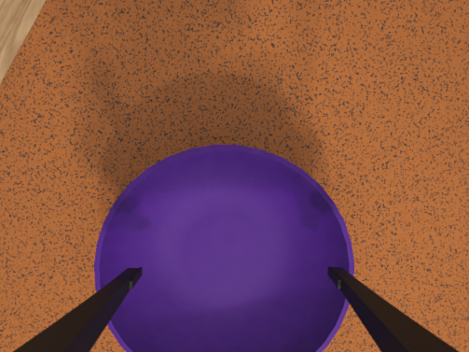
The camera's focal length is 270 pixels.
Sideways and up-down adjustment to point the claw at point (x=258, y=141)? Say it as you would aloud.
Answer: Right by two centimetres and up by seven centimetres
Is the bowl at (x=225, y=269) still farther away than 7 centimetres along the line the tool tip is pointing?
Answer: No
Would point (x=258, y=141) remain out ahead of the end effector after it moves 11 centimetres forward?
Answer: No
